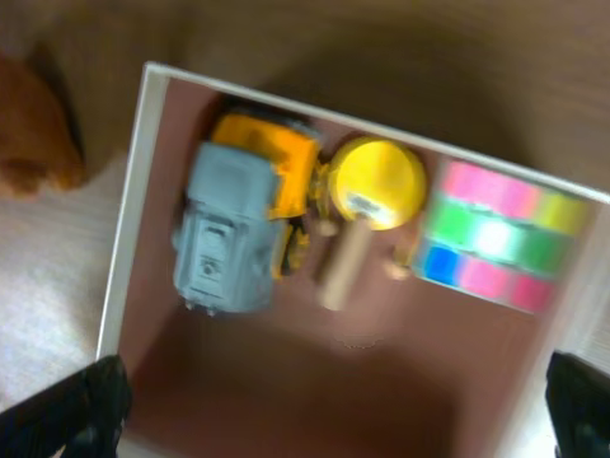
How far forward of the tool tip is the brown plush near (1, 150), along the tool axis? 154 mm.
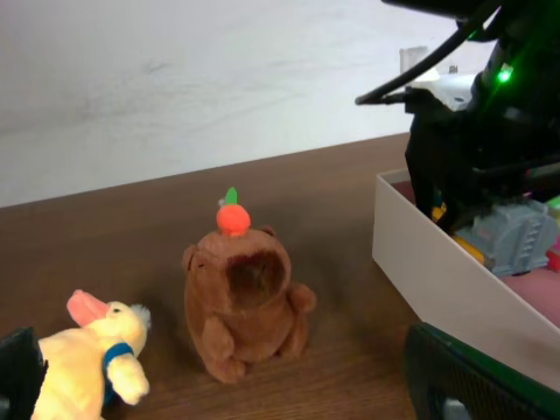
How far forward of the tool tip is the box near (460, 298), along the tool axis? 126 mm.
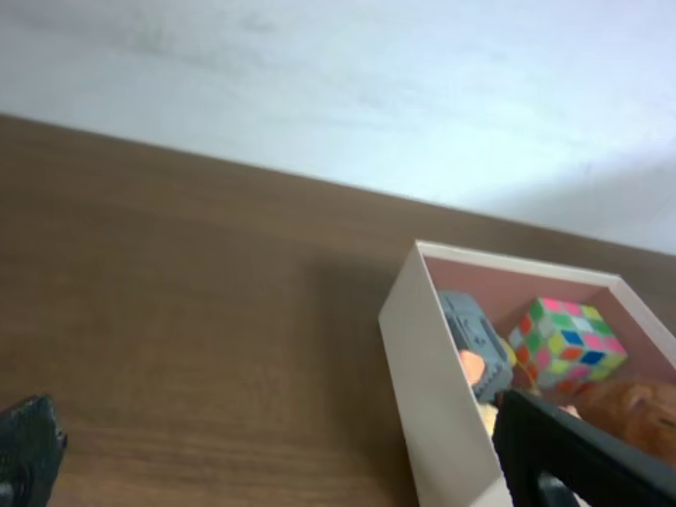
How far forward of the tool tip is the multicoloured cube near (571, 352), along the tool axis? 226 mm.
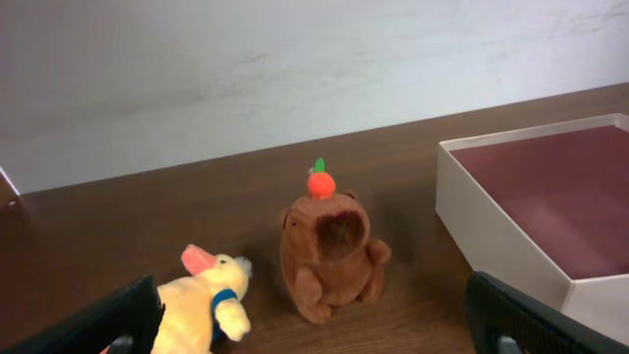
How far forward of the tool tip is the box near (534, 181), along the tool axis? 254 mm.
